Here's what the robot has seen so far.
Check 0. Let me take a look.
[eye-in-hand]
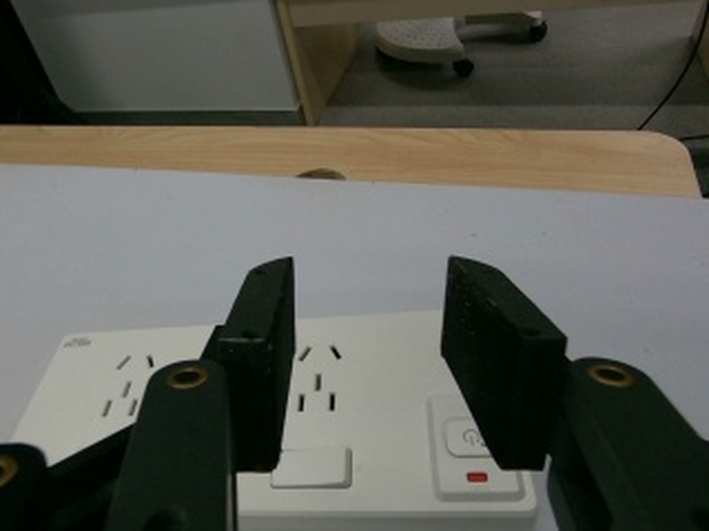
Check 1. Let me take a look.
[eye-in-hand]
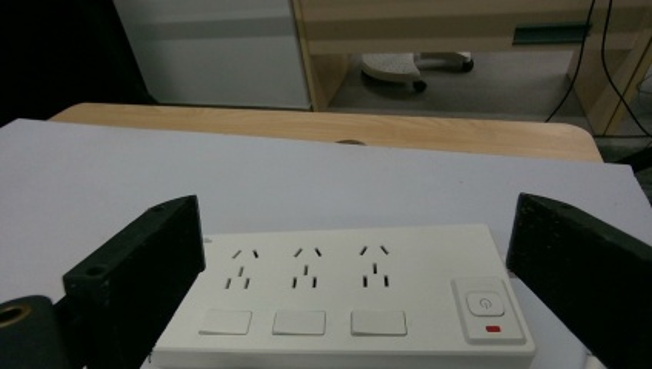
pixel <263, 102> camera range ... 1560 mm.
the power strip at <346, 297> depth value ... 196 mm.
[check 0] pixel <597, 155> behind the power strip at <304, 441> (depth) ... 163 mm.
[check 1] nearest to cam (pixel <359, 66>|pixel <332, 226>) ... Pixel <332, 226>.
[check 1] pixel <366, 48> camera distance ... 1345 mm.
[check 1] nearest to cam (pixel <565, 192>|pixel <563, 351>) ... Pixel <563, 351>.
